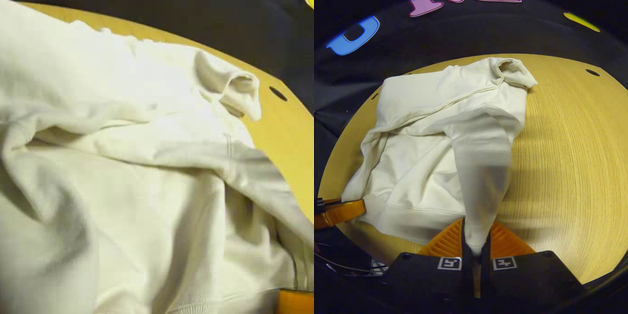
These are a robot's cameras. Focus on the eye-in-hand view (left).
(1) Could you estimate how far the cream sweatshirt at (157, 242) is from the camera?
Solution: Approximately 0.190 meters.
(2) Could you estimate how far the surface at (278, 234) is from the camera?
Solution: Approximately 0.246 meters.
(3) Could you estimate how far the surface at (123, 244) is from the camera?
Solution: Approximately 0.177 meters.
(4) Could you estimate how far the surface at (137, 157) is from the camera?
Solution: Approximately 0.235 meters.
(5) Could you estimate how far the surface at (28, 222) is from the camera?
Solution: Approximately 0.147 meters.
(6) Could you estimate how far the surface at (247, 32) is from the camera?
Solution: Approximately 0.613 meters.
